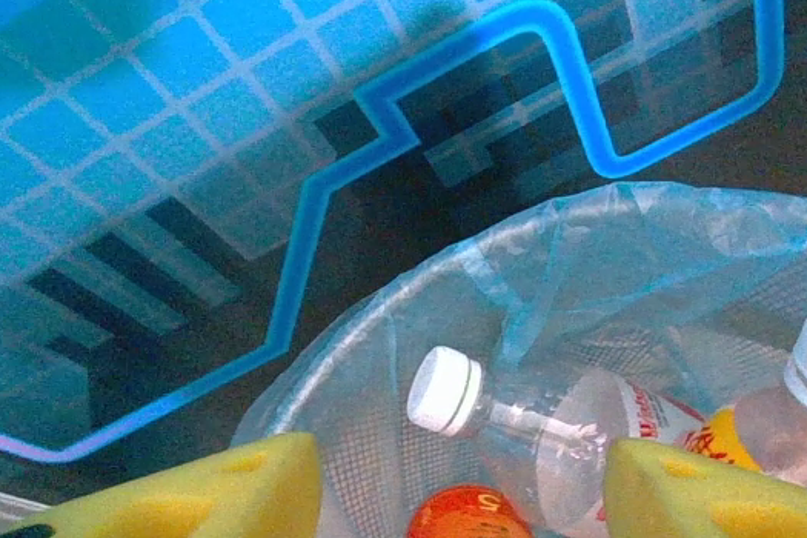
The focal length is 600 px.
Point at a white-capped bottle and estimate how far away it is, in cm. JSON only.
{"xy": [546, 421], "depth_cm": 22.9}
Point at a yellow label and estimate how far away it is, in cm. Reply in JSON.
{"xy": [717, 440], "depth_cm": 17.5}
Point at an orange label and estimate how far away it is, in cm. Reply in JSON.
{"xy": [468, 534], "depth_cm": 23.5}
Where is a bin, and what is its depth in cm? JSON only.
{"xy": [686, 288], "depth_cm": 20.4}
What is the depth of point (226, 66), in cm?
28.6
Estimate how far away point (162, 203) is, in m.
0.328
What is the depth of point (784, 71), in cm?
37.1
